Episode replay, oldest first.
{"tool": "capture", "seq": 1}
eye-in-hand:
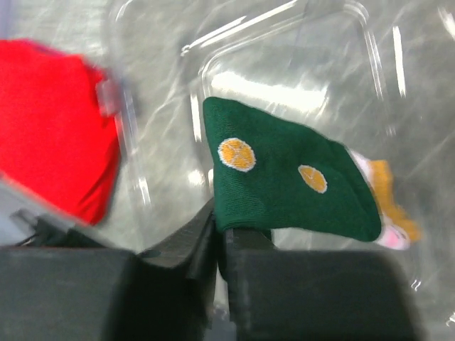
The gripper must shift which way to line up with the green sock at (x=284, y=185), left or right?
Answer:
right
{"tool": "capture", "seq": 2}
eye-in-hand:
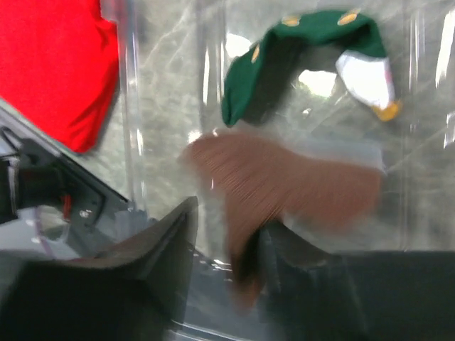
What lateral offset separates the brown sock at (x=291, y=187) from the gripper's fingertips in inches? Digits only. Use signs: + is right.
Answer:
1.4
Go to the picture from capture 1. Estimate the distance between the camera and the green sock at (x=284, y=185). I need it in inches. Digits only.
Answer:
5.2
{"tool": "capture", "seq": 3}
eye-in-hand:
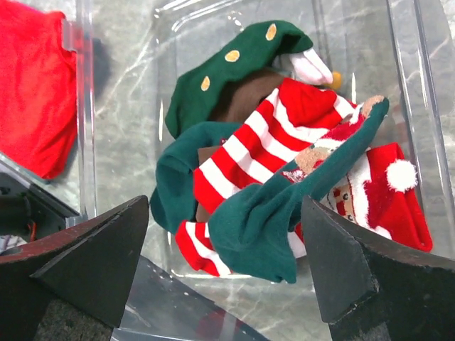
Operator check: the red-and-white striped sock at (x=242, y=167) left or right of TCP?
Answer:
right
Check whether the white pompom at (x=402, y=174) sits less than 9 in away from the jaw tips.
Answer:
Yes.
